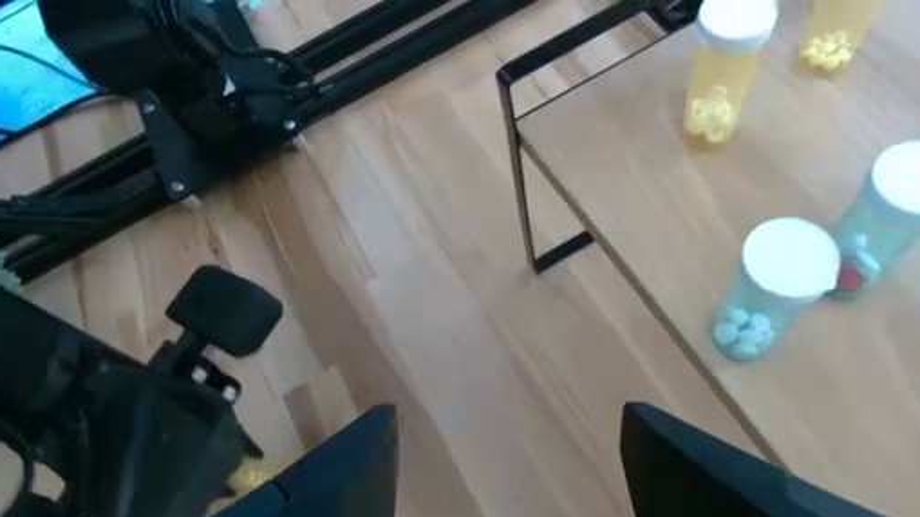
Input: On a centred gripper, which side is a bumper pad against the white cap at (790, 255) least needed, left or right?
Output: Left
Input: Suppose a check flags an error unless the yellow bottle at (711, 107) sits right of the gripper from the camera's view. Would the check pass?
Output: Yes
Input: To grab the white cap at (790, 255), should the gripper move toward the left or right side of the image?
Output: Right
